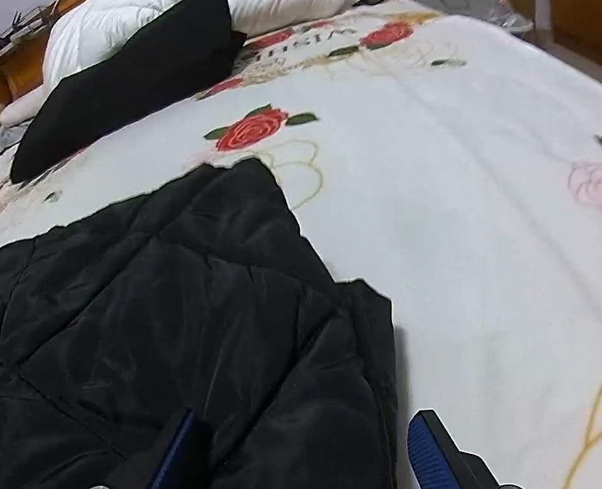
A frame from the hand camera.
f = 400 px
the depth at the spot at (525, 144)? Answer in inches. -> roughly 11.1 inches
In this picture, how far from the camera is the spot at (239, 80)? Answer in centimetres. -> roughly 63.0 centimetres
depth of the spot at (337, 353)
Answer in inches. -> roughly 5.3 inches
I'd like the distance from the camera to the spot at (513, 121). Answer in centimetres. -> roughly 31.3 centimetres
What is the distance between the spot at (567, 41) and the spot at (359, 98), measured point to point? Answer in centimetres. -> roughly 180.7 centimetres
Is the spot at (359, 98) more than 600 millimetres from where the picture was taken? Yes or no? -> no
